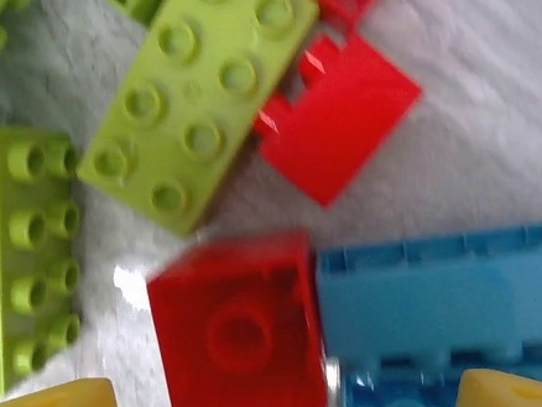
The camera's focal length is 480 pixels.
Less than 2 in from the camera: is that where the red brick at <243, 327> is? No.
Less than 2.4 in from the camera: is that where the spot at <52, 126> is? No.
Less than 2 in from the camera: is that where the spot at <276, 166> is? No.
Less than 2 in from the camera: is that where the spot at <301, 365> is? No.
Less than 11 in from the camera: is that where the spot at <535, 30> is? Yes.
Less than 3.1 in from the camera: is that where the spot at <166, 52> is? No.
